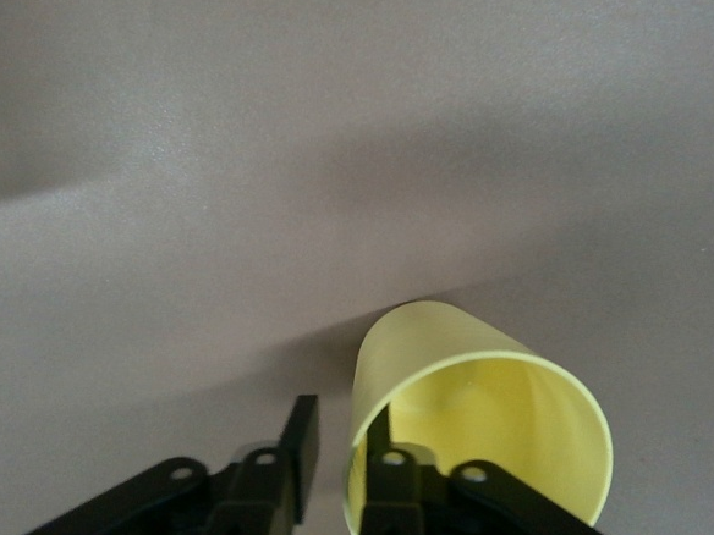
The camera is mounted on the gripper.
Please report the distance between the lens and the cup at (489,382). I need it in cm. Return JSON. -> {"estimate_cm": 19.1}
Please report the distance between the lens and the spot at pixel (137,409). I need it in cm. Return JSON. -> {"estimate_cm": 20.3}
Please report the distance between the lens and the spot at pixel (28,88). I need it in cm. Return JSON. -> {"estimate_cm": 17.4}
Please report the distance between the lens and the spot at pixel (505,495). I need it in cm. Return JSON. -> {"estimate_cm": 10.2}
Please report the distance between the lens and the spot at pixel (243,21). I need it in cm. Return JSON. -> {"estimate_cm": 17.3}
